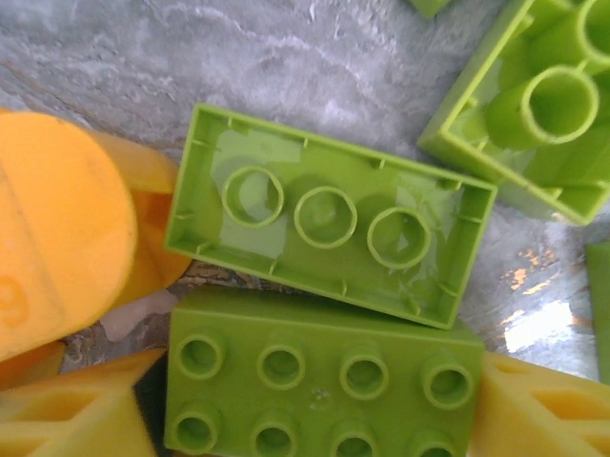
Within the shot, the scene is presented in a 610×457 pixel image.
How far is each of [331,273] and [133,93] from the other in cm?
6.4

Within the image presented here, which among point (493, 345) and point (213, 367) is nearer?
point (213, 367)

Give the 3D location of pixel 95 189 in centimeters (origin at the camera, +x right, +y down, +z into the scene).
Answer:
(-3.5, -0.6, 6.0)

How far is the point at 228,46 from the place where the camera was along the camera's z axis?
88 mm

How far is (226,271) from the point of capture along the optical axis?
0.308 feet

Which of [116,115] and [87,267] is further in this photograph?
[116,115]

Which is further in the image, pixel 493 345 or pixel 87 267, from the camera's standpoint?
pixel 493 345

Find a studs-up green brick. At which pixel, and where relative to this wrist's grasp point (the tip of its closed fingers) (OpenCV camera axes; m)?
(324, 381), offset (0.002, -0.005, -0.019)

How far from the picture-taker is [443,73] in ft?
0.283

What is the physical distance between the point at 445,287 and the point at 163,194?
0.062 metres

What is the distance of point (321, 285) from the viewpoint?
0.267 ft

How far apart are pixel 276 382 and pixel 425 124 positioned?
6.6 centimetres

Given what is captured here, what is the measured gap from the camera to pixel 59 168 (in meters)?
0.060

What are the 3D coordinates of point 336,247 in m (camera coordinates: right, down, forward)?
(0.006, 0.004, 0.083)

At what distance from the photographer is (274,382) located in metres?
0.072

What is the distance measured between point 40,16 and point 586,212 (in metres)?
0.126

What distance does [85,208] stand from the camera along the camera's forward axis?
0.198 feet

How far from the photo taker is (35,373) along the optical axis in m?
0.089
